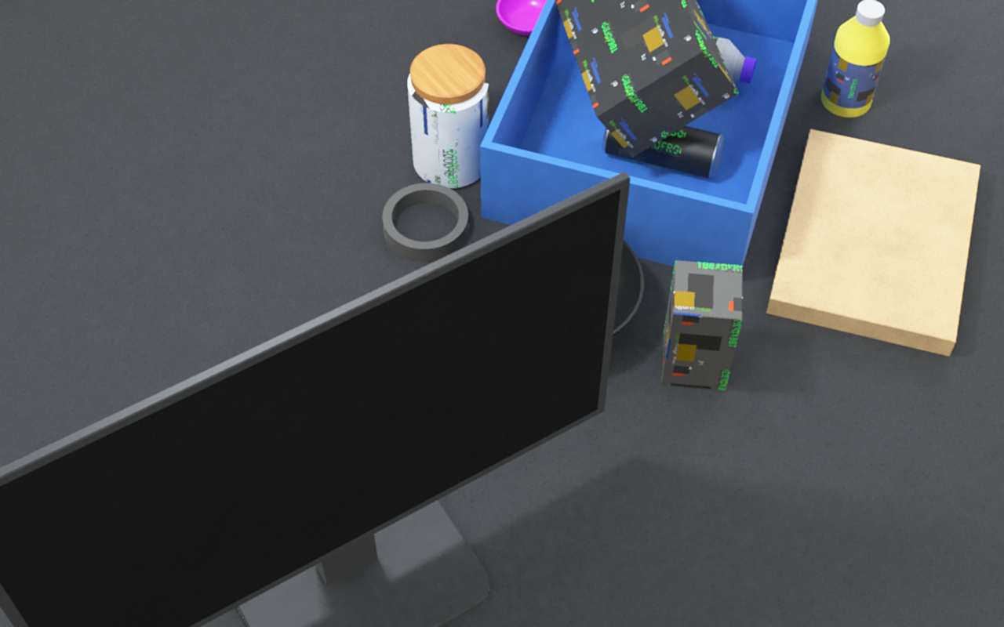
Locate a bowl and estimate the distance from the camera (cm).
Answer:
(519, 14), 184.4 cm

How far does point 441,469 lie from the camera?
51.41 inches

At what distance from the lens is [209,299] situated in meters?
1.58

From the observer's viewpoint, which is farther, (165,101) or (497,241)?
(165,101)

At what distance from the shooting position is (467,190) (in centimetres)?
167.6

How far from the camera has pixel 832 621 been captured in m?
1.36

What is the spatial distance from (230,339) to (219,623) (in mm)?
327

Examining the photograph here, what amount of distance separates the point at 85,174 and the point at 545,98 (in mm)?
554

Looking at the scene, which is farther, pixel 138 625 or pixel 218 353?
pixel 218 353

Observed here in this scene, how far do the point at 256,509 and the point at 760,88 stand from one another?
898mm

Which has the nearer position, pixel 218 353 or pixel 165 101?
pixel 218 353

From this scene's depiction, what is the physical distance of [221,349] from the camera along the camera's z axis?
154.4 centimetres

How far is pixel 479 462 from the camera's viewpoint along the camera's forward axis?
1339 mm

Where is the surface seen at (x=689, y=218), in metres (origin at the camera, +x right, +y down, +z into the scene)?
(0.200, -0.102, 1.539)

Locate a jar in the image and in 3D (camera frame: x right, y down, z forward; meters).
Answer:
(448, 114), at (-0.059, -0.217, 1.572)

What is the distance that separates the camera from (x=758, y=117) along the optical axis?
1.74 meters

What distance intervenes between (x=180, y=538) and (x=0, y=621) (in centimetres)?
32.6

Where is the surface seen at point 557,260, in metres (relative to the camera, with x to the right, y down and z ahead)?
(0.044, -0.042, 1.155)

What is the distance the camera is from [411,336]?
111.9 cm
